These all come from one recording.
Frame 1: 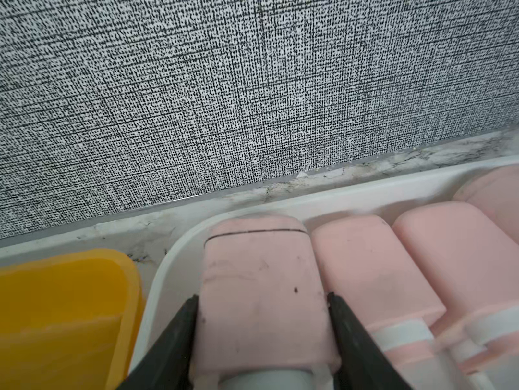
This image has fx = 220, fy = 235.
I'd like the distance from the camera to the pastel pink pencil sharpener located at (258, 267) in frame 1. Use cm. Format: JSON {"value_cm": 8.4}
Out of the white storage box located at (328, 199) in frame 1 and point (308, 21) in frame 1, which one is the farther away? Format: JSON {"value": "point (308, 21) in frame 1"}
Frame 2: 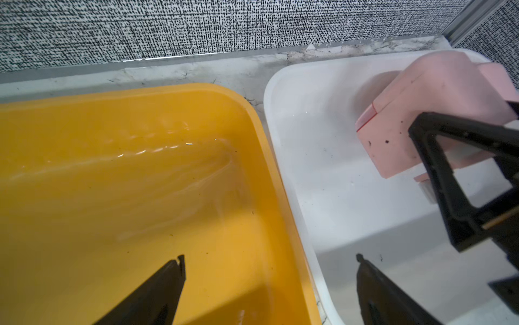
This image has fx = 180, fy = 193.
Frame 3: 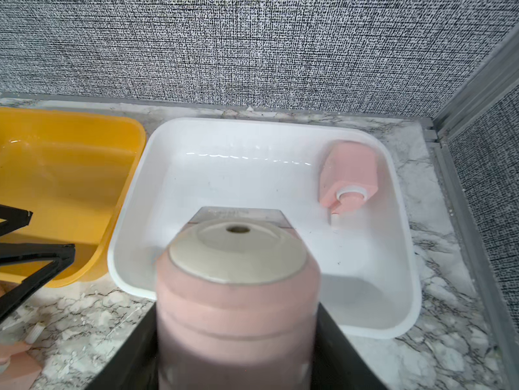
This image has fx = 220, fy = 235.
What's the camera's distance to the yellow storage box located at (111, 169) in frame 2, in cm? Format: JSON {"value_cm": 18.9}
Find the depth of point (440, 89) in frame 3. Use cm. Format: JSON {"value_cm": 44.1}
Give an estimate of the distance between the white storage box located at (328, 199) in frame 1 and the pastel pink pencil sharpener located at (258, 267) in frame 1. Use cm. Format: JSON {"value_cm": 11.2}
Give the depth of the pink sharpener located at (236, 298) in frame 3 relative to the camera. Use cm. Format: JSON {"value_cm": 5.9}
